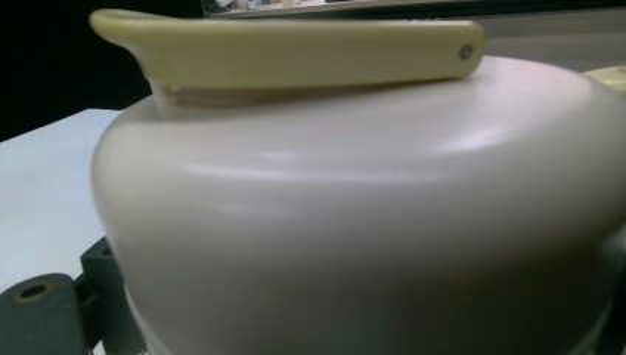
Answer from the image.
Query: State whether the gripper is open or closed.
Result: Open, around the white container
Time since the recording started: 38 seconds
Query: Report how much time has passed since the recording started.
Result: 38 seconds
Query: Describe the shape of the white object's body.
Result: It is rounded, with a smoothly curved shoulder near the top.
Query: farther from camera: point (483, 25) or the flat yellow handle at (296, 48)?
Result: point (483, 25)
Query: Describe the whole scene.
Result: A glossy, rounded white container with a pale yellow piece on top fills most of the view. Dark gripper parts are visible at the lower left, and a pale flat surface lies behind them. The background at the upper left is very dark.
